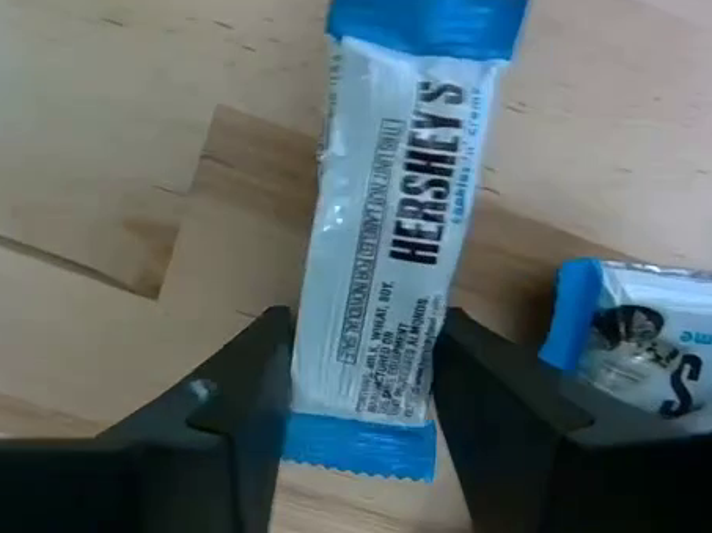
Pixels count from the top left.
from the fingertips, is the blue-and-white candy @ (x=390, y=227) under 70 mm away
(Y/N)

Y

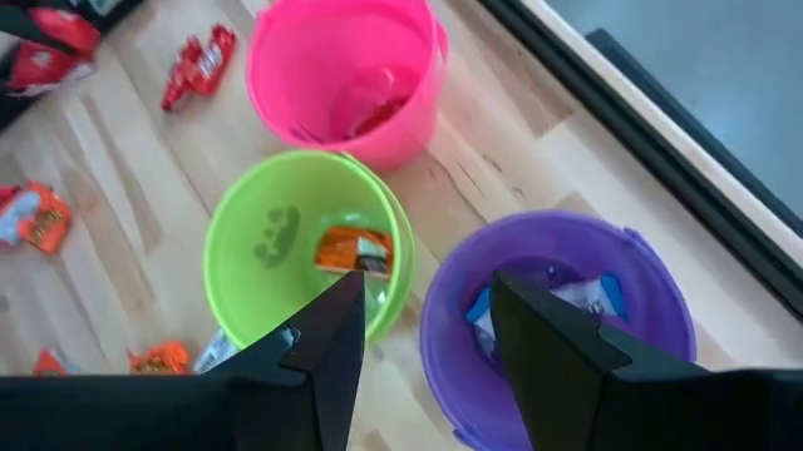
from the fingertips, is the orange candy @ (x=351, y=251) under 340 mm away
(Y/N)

Y

